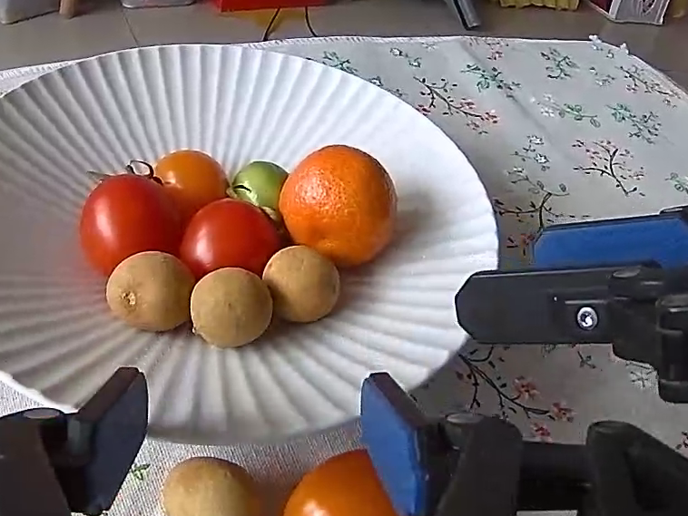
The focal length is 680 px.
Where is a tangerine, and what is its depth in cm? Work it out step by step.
Position in the image: (337, 201)
Opposite edges: (290, 174), (393, 233)
Apparent span = sqrt((393 - 290)^2 + (233 - 174)^2) = 119 px
Real span: about 4.1 cm
Distance = focal length * real span / apparent span = 680 * 4.1 / 119 = 23.4 cm
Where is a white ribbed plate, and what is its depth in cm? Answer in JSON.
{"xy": [9, 279], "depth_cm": 21.6}
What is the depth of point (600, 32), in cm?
143.5
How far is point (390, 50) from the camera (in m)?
0.425
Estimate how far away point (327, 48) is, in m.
0.412
